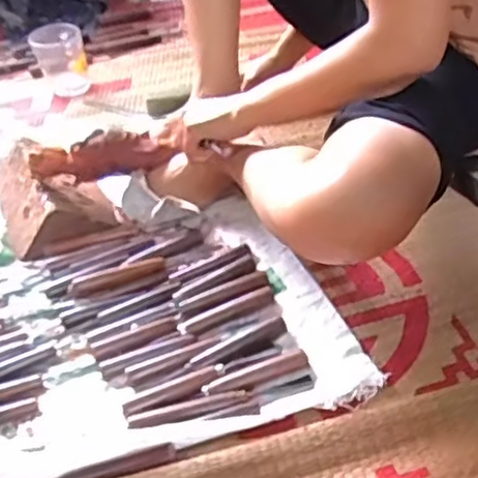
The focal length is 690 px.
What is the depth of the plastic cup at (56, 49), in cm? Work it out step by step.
Edge pixels: (28, 45), (84, 45)
True size ~ 9.9 cm
Size in pixels = 84 - 28 = 56 px
Distance from the camera = focal length * true size / size in pixels = 690 * 9.9 / 56 = 122.0 cm
